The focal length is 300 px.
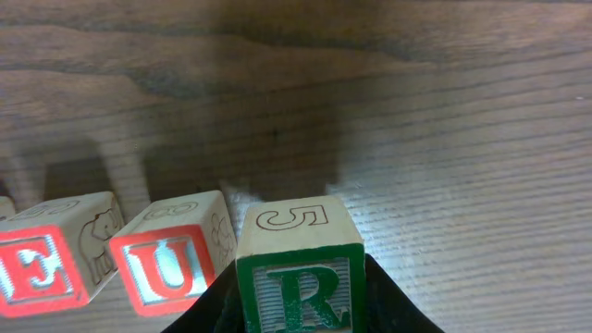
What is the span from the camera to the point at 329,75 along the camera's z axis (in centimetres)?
10.9

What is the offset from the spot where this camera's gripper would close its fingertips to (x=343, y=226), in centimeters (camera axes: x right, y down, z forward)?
(1.3, -1.8, -1.5)

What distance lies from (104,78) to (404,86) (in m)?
0.109

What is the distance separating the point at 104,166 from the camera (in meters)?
0.116

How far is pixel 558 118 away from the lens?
115 millimetres

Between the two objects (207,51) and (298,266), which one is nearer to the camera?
(298,266)

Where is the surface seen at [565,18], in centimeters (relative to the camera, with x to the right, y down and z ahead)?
(9.5, -5.3, 10.6)

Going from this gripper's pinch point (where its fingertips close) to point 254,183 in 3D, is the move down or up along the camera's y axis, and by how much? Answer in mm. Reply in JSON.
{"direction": "up", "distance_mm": 27}

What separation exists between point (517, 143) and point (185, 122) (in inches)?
5.09

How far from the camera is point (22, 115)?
0.362 ft

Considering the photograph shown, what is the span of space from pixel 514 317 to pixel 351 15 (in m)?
0.153

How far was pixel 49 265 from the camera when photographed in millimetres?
94

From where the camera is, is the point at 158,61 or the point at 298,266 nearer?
the point at 298,266

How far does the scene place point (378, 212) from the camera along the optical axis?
12.4cm

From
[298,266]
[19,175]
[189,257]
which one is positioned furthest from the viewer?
[19,175]

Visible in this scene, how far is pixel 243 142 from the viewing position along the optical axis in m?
0.115

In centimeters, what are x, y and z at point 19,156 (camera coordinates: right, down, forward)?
(-10.7, -0.4, 11.4)

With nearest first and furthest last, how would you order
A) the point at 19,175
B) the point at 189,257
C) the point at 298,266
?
the point at 298,266, the point at 189,257, the point at 19,175

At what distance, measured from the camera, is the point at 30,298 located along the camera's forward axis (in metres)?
0.097

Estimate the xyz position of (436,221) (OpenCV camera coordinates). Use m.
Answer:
(0.058, 0.023, 0.126)

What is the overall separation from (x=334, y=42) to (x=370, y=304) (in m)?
0.085

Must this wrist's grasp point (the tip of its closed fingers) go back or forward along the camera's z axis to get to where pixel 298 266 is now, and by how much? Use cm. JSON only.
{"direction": "back", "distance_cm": 2.3}

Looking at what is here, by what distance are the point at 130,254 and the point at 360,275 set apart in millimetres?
70

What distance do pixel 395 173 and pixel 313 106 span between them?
0.042 meters

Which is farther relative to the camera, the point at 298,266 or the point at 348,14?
the point at 348,14

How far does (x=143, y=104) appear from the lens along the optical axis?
110mm

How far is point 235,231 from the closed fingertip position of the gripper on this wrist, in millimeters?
39
